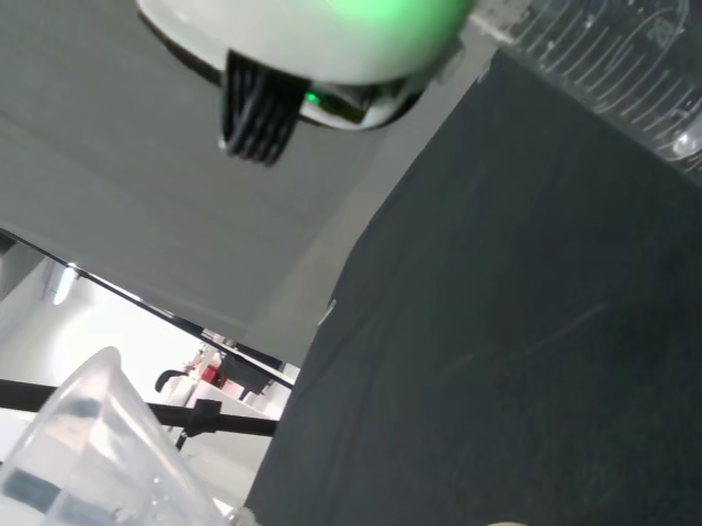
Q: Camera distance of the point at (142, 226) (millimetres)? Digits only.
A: 2069
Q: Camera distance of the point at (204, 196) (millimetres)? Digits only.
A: 1925
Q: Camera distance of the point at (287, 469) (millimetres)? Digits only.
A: 555
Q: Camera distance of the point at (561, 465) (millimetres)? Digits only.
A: 211
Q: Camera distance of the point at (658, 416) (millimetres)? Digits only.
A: 183
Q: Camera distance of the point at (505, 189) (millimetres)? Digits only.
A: 429
